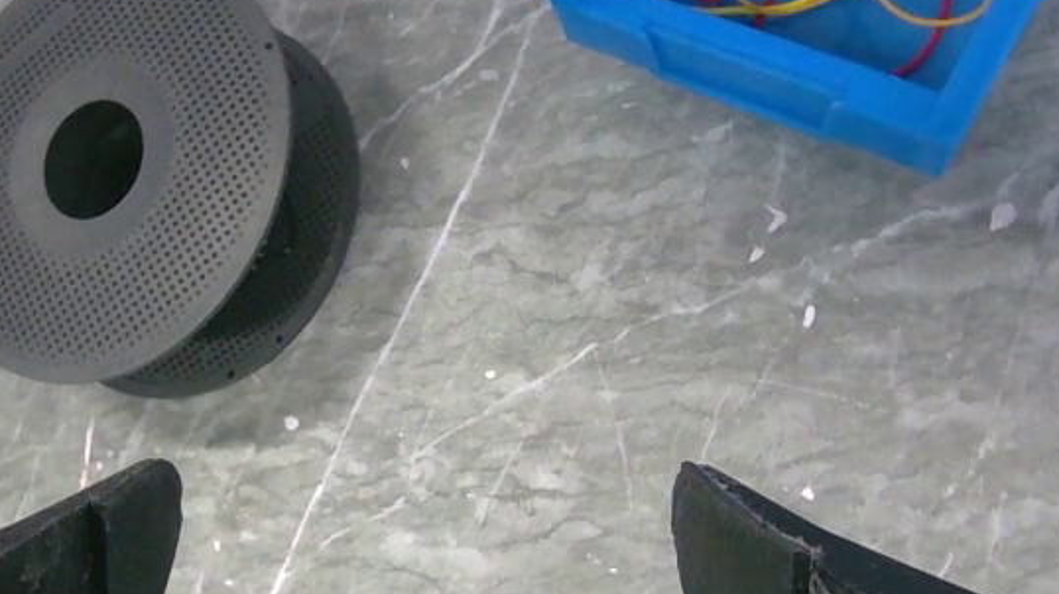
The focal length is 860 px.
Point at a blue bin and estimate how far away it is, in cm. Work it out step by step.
Pixel: (788, 75)
Endpoints: (577, 41), (1016, 41)
Size in pixels = 1016 - 577 = 439 px
True size ~ 15.4 cm
Distance from the camera = focal length * true size / size in pixels = 860 * 15.4 / 439 = 30.2 cm
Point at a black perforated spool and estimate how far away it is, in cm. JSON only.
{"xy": [121, 162], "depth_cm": 39.9}
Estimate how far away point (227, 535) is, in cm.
40.0
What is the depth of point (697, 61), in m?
0.310
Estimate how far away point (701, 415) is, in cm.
33.5
